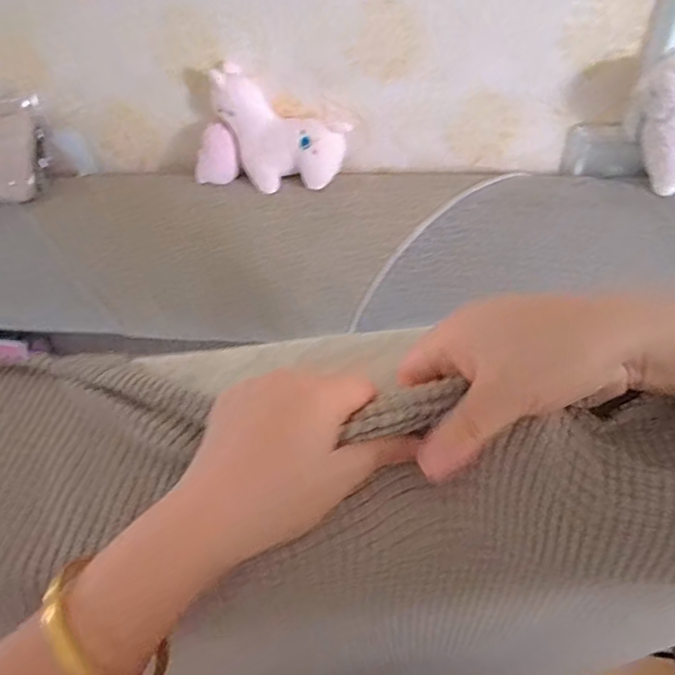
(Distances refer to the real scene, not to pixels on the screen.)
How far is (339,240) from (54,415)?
731mm

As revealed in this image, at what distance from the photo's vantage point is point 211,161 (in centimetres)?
100.7

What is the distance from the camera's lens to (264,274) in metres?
0.98

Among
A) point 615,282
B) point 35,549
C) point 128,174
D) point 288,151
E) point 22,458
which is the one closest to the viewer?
point 35,549

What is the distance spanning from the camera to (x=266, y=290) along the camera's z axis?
97.2 cm

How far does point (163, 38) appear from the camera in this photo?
95.6cm

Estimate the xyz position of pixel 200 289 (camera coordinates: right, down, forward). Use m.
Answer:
(-0.277, -0.097, 1.030)

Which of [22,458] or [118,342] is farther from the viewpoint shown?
[118,342]

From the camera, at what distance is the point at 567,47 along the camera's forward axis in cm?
86.6

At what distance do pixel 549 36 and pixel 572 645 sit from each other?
3.729 ft

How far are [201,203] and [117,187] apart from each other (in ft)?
0.66

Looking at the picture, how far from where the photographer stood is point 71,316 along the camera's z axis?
1136 mm

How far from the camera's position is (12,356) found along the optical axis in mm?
1246

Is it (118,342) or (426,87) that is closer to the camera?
(426,87)

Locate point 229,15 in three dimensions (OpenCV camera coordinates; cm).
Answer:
(-19.3, -57.3, 90.7)

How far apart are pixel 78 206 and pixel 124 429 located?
959 mm

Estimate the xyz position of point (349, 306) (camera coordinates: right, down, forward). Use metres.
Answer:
(0.023, -0.058, 0.969)

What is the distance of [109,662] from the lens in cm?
19.5

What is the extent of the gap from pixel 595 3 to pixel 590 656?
3.868ft

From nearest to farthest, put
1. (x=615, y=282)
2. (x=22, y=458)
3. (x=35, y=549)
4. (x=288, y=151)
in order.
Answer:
(x=35, y=549), (x=22, y=458), (x=615, y=282), (x=288, y=151)

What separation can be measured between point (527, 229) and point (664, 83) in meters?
0.29

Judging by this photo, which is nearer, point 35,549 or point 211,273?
point 35,549

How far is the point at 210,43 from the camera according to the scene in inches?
37.05
